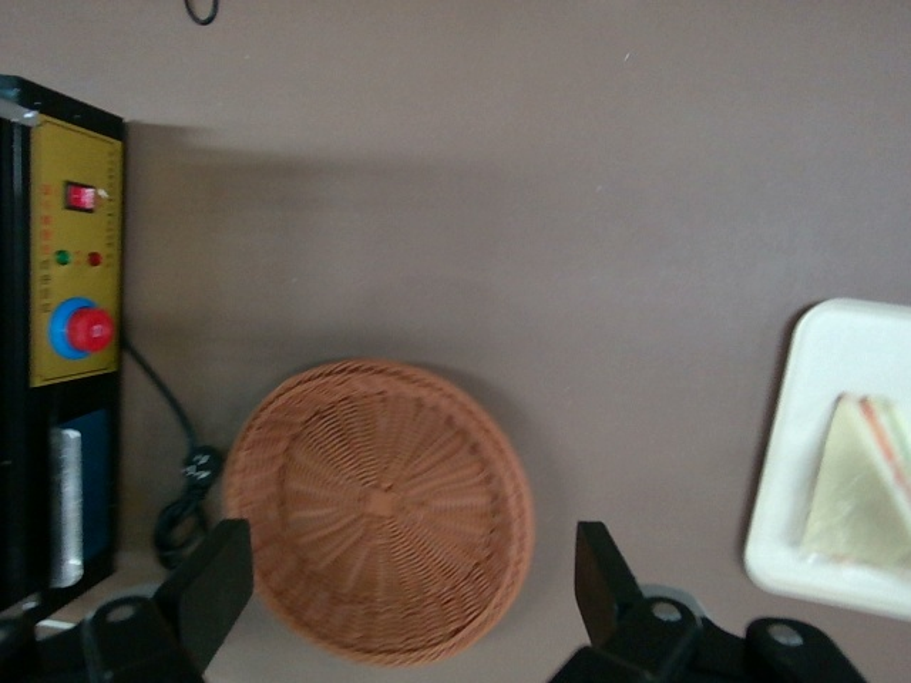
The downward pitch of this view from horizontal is 79 degrees.
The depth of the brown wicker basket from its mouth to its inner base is 0.045m.
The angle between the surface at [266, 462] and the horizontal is 58 degrees.
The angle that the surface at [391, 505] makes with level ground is 2 degrees.
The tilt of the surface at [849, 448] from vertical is 89 degrees.
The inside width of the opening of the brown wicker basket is 0.271m.
